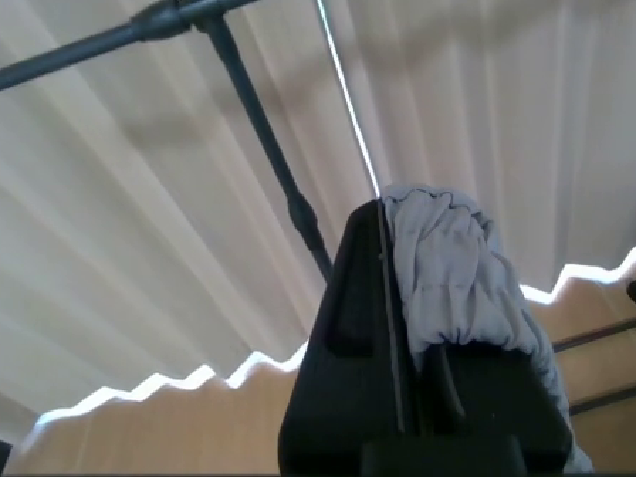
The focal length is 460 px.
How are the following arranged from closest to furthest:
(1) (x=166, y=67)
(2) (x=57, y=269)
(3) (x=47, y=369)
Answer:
1. (1) (x=166, y=67)
2. (2) (x=57, y=269)
3. (3) (x=47, y=369)

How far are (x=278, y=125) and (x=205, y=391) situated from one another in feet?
3.117

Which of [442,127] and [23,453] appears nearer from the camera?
[442,127]

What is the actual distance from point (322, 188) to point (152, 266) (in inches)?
17.46

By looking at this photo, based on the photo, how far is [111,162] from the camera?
911 mm

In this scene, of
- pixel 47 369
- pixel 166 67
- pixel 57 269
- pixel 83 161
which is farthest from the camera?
pixel 47 369

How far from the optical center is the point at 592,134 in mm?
936

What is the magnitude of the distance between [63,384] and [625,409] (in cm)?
154.0

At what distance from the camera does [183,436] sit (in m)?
1.393

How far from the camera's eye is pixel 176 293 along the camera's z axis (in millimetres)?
1194

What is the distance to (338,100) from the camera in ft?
2.611

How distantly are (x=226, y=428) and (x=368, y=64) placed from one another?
1089 mm

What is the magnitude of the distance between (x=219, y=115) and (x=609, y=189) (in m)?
0.890

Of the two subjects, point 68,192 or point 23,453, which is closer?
point 68,192

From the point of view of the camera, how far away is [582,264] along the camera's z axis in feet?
4.112

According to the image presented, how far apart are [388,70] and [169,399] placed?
1208 millimetres

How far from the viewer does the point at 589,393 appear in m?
1.092

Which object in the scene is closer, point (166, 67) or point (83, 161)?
point (166, 67)

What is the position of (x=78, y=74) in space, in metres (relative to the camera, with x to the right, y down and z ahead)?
(-0.368, -0.254, 0.747)

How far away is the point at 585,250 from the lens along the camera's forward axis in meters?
1.205

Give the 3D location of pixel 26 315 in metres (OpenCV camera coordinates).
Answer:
(-0.706, 0.188, 1.192)

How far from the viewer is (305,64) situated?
2.518ft

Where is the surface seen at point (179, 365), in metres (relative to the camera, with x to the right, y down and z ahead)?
(-0.409, 0.376, 1.420)
